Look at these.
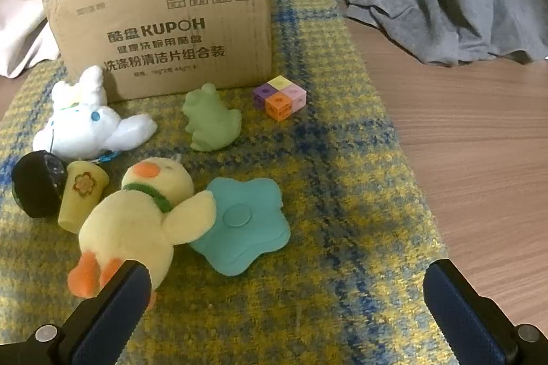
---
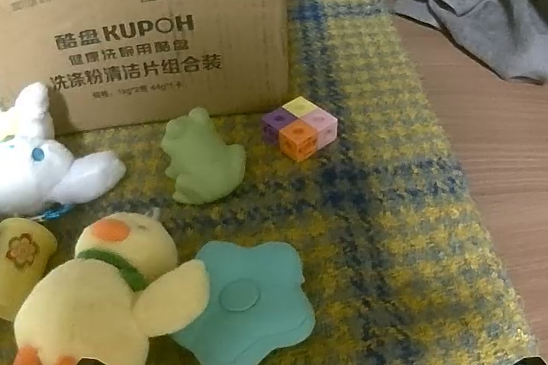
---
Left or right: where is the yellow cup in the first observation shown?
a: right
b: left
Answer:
b
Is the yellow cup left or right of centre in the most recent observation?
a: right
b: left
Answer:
b
